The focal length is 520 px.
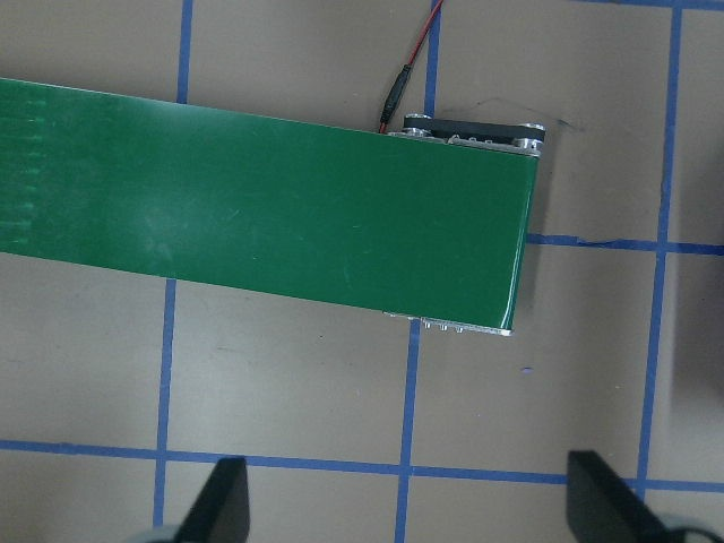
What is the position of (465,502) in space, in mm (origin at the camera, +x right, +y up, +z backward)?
(98, -238, -529)

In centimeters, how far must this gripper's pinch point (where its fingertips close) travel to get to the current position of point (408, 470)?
39.7

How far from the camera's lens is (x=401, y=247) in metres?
0.452

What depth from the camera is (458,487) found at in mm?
529

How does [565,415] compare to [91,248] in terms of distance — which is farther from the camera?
[565,415]

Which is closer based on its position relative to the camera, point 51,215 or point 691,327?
point 51,215

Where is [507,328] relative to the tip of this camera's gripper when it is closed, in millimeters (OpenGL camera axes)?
(109, 8, -293)

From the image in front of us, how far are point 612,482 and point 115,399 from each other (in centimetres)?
51.4

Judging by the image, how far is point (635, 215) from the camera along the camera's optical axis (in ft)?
1.707

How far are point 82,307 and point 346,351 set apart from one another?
0.878 feet

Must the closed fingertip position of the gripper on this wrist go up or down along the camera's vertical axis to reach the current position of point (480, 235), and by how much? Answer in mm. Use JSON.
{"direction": "up", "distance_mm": 88}

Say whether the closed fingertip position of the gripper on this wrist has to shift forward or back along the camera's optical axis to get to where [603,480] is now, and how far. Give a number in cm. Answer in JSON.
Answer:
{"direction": "back", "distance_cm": 3.3}

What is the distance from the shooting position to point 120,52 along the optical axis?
20.18 inches

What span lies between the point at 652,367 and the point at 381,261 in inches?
11.92

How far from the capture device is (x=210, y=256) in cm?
45.1

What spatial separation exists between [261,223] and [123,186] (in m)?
0.124

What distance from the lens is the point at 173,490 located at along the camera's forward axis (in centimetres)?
52.8

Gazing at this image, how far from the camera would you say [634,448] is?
0.528 metres

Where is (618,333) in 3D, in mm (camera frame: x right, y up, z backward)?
(250, -65, -524)

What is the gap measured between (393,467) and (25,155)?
0.447m

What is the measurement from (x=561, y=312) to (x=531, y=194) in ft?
0.461

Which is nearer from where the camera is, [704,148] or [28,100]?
[28,100]

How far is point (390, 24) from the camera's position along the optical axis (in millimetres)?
513

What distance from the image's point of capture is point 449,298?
1.481 feet

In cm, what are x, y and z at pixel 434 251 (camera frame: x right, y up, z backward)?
(5.7, 1.4, -45.2)
